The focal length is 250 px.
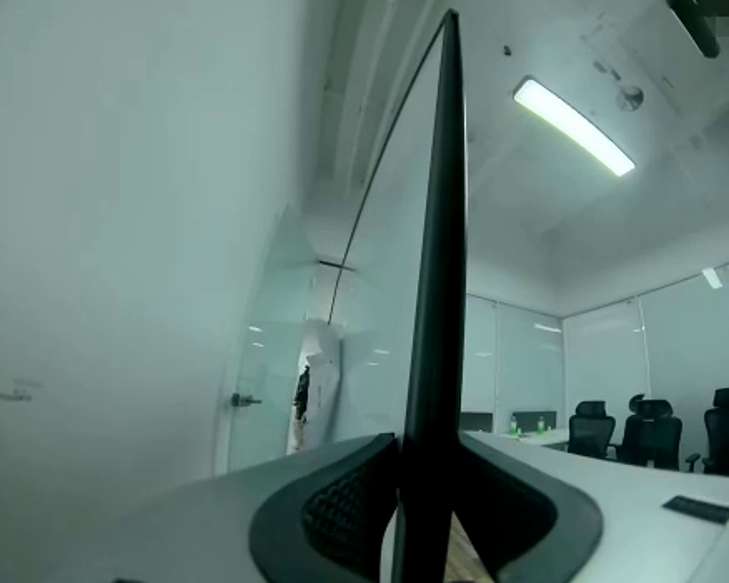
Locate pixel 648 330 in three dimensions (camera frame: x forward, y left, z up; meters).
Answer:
(1.590, -2.916, -0.347)

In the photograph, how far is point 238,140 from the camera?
993 mm

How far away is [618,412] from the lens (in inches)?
66.54

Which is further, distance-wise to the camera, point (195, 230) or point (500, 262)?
point (500, 262)

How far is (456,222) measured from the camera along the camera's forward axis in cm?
11.0

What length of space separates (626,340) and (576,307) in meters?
0.814

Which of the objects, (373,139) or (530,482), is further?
(373,139)

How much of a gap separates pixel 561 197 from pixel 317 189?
9.403 ft

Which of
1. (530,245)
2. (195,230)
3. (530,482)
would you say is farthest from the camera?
(530,245)

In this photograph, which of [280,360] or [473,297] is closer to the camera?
[280,360]

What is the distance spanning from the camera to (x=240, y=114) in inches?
36.00

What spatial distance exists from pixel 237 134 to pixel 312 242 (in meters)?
1.558

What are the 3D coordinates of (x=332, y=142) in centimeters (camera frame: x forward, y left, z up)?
(235.9, 35.6, 146.9)

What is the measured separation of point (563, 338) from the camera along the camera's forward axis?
267.1 cm

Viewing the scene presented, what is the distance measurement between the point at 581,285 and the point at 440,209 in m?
3.667

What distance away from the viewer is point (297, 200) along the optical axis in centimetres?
225.1

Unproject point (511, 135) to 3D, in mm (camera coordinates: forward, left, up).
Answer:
(1860, -1266, 1462)

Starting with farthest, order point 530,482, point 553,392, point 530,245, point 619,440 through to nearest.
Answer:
point 530,245, point 553,392, point 619,440, point 530,482

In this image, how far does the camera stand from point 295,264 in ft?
6.837

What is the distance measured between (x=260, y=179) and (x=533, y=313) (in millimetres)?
3162

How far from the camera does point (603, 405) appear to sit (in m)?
1.499

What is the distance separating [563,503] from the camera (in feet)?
0.150

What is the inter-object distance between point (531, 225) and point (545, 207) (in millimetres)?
390
